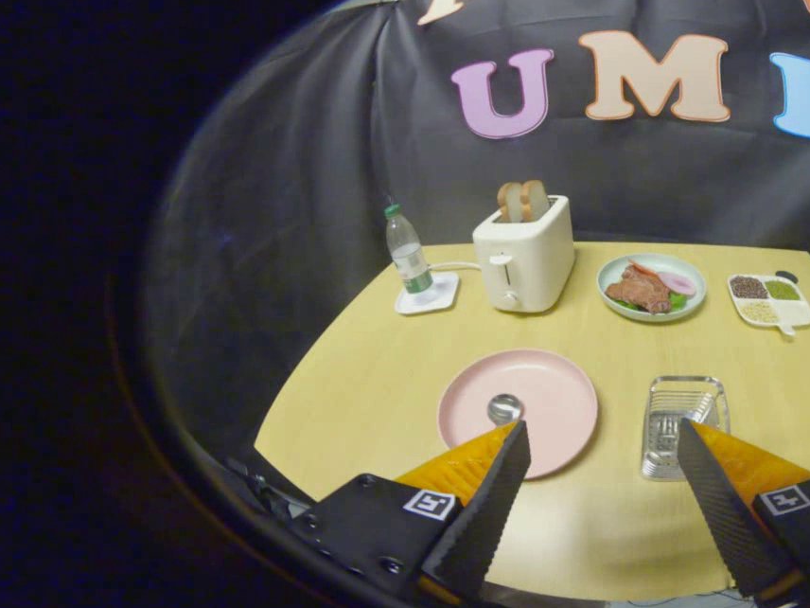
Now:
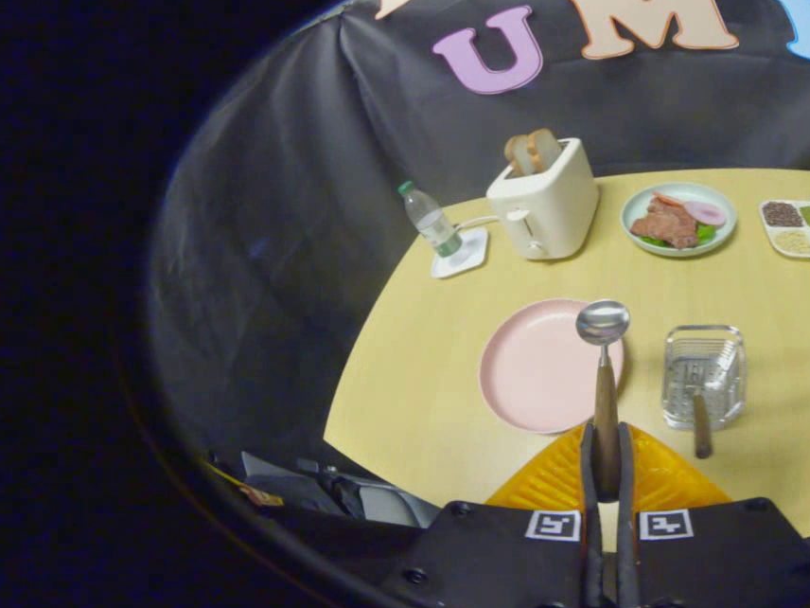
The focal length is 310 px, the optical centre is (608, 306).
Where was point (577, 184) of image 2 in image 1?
[560, 241]
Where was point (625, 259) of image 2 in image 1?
[598, 320]
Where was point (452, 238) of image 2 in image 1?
[424, 275]
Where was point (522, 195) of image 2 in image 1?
[509, 240]
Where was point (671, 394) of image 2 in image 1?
[648, 448]
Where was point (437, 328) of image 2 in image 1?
[393, 363]
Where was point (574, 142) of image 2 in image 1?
[563, 199]
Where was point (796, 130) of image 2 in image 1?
[767, 209]
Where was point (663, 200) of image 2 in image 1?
[638, 268]
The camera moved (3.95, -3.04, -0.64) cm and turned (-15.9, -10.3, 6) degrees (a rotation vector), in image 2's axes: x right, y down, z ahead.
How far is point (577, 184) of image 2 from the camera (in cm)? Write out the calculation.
Match in image 1: (560, 241)
Lens distortion: too large to triangulate
Depth: about 49.9 cm
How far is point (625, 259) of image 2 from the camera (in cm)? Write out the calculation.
Match in image 1: (598, 320)
Lens distortion: too large to triangulate
Depth: about 50.7 cm
